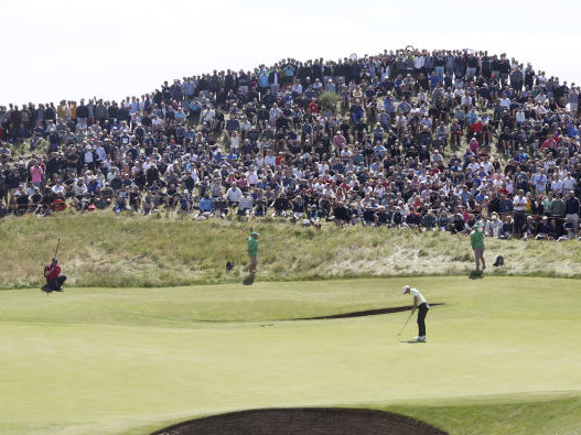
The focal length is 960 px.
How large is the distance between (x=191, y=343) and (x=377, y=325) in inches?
251

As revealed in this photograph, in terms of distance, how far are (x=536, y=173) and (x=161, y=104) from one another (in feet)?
88.9

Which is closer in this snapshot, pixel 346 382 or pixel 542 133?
pixel 346 382

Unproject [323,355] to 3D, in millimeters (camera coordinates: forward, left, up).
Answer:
(24321, -843, -3491)

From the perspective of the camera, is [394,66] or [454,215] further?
[394,66]

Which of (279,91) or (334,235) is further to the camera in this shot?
(279,91)

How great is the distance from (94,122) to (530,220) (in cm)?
2961

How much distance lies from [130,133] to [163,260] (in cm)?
1425

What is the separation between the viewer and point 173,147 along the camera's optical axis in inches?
2205

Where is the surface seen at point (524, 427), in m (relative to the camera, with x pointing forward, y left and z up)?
(15.98, -3.93, -3.54)

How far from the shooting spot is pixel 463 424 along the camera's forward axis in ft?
54.2

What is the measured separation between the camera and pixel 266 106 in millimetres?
60104

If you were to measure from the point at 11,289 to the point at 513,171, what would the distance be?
79.9ft

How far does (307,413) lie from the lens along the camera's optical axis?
685 inches

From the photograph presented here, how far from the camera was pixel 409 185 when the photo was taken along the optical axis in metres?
47.7

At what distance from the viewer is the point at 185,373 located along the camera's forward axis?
72.9ft

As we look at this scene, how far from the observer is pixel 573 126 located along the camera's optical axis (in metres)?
53.6

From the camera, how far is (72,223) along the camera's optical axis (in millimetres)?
50807

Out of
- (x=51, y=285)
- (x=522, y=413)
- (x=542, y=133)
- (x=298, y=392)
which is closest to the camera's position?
(x=522, y=413)

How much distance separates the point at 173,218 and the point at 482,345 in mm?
28135

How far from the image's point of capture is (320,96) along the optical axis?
6049cm

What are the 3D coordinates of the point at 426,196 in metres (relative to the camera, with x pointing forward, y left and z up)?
(46.42, -6.59, 1.02)

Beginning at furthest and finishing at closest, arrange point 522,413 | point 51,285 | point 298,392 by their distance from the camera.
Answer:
point 51,285
point 298,392
point 522,413
